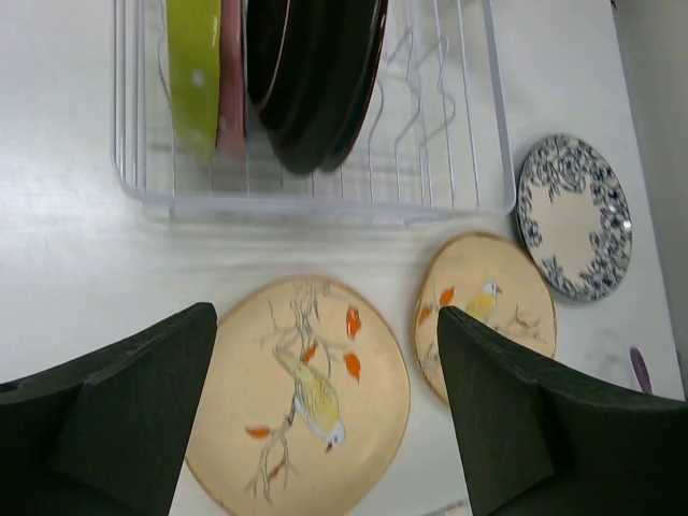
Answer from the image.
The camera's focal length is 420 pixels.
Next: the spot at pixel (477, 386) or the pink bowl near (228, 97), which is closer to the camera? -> spot at pixel (477, 386)
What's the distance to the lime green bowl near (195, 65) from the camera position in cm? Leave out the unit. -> 21.3
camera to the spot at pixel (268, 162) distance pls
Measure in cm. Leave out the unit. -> 38.8
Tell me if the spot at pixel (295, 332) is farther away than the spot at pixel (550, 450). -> Yes
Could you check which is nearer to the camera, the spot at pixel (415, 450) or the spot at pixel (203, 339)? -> spot at pixel (203, 339)
